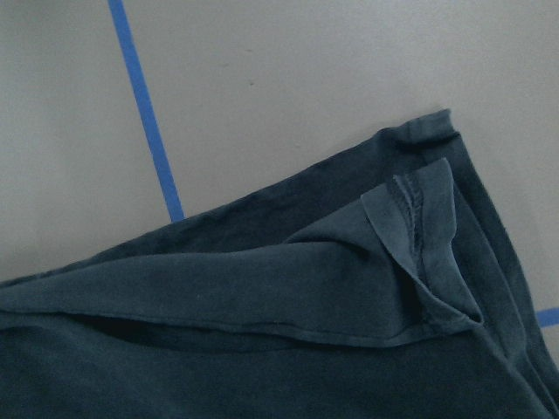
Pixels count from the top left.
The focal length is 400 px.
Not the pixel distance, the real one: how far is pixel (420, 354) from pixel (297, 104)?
Somewhere around 6 inches.
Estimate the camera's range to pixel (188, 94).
9 inches from the camera.
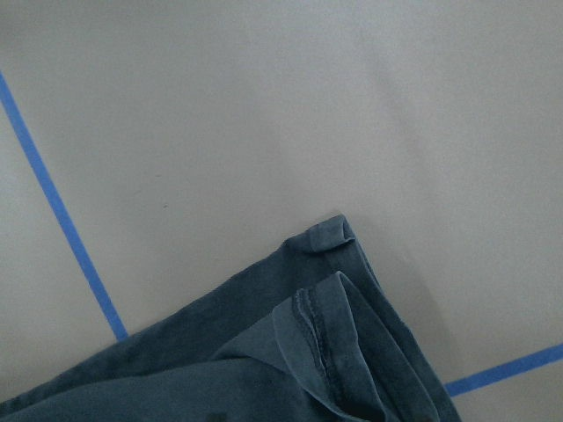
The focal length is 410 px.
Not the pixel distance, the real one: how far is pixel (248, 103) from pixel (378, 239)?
Somewhere around 5 inches.
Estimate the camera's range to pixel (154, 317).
11 inches from the camera.
